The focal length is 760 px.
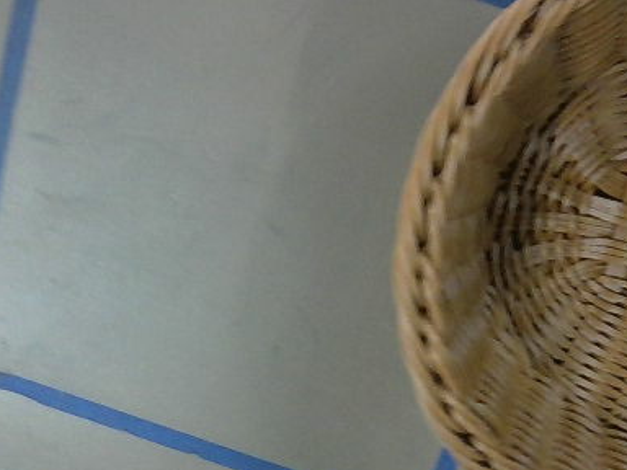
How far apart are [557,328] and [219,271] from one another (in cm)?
15.2

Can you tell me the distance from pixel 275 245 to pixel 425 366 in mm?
104

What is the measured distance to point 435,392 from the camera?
26.7cm

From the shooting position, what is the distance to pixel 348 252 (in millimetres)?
338

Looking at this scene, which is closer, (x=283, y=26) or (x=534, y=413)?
(x=534, y=413)

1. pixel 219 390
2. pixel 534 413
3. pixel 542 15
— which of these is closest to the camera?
pixel 542 15

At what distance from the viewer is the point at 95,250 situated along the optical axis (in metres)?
0.355

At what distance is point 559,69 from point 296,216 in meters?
0.127

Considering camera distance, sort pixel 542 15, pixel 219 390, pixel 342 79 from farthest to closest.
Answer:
pixel 219 390, pixel 342 79, pixel 542 15

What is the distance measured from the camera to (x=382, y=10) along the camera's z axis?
12.61 inches

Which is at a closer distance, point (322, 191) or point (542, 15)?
point (542, 15)

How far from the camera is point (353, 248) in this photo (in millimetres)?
338

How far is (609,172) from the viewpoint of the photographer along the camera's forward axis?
304mm

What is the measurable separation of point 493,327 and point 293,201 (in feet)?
0.338

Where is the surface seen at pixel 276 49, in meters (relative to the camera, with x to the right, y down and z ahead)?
(-0.015, -0.078, 0.329)

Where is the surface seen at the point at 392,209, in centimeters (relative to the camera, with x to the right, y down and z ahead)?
(3.5, -1.1, 33.3)

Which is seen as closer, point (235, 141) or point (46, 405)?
point (235, 141)

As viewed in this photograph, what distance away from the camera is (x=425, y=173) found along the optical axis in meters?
0.257

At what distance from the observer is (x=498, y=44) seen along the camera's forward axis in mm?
248

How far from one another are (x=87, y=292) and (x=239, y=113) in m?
0.110

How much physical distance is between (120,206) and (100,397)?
0.093 m

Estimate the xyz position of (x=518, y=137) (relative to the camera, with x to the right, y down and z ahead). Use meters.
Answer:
(0.082, -0.039, 0.303)

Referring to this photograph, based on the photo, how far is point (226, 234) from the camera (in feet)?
1.133
